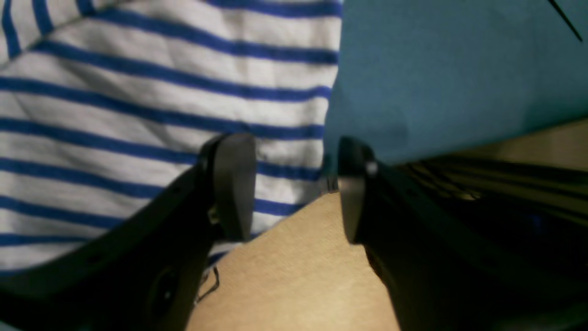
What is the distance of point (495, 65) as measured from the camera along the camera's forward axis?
134 mm

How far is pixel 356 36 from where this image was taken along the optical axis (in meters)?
0.121

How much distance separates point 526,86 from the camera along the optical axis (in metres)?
0.139

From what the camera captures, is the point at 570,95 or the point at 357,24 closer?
the point at 357,24

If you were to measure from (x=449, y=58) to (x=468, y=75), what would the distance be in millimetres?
14

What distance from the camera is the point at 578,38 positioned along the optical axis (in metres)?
0.141

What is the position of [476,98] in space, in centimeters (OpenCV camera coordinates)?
(9.8, -3.6, 13.5)

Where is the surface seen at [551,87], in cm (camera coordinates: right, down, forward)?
(14.6, -4.5, 14.1)

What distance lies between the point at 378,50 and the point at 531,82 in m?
0.093

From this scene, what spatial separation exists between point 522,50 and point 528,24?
14 millimetres

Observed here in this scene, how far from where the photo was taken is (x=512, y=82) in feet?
0.450

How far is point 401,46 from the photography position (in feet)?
0.410

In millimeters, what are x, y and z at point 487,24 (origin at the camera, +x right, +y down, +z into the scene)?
(101, -74, 131)

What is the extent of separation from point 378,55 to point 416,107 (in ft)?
0.110

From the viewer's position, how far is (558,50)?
0.139 m

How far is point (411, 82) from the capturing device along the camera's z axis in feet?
0.421

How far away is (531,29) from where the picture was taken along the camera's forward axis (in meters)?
0.135

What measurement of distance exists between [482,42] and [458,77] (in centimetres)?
2.2

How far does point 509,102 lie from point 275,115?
0.130 m
